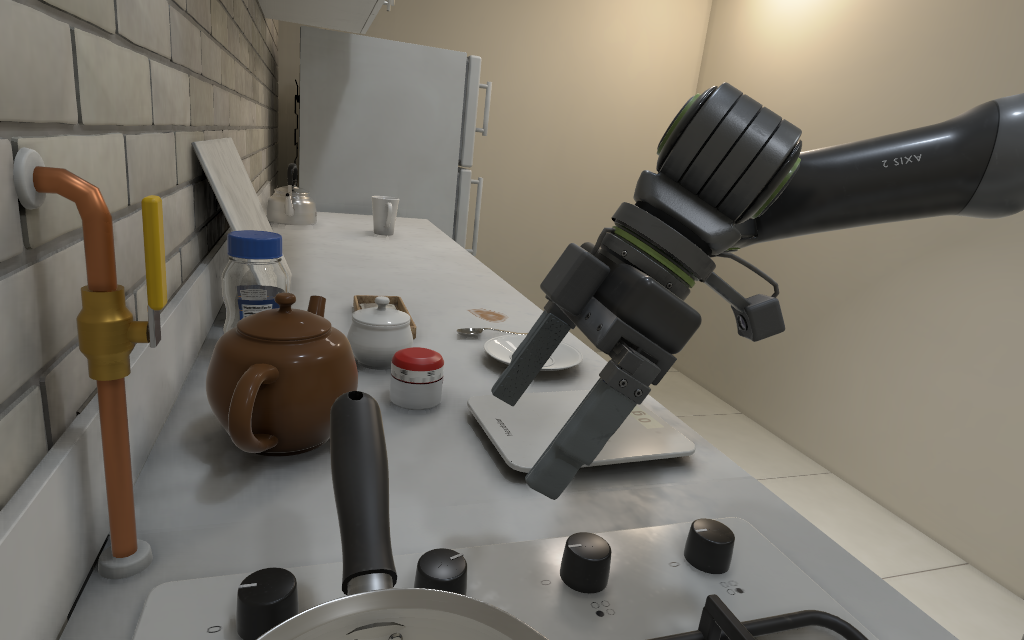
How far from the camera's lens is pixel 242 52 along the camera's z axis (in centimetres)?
136.5

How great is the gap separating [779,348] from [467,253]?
1903 millimetres

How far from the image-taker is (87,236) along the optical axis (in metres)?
0.344

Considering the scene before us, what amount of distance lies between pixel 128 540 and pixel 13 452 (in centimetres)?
11.4

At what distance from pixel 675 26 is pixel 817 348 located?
201.3cm

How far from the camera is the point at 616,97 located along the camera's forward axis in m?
3.447

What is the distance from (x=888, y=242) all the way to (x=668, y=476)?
2277 mm

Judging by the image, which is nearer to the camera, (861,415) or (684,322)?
(684,322)

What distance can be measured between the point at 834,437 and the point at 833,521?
1.592ft

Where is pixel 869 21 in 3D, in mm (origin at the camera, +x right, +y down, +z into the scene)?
(1492, -1245, 2478)

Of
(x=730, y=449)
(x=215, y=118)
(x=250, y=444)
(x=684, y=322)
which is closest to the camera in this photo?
(x=684, y=322)

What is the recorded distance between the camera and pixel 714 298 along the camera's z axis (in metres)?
3.400

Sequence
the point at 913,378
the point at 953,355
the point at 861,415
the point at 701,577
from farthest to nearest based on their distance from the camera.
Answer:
the point at 861,415
the point at 913,378
the point at 953,355
the point at 701,577

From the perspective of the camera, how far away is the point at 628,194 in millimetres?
3653

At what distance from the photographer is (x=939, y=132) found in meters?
0.541

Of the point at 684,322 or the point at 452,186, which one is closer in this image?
the point at 684,322

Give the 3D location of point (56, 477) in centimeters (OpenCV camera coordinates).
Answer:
(-26.6, 9.2, 34.6)

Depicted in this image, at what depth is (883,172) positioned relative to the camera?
1.797 ft

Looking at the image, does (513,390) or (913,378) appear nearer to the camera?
(513,390)

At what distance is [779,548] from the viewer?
0.513 metres

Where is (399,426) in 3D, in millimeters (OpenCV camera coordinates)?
(-124, 117, 654)

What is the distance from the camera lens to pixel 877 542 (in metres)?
2.147

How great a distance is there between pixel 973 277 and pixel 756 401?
3.932 feet
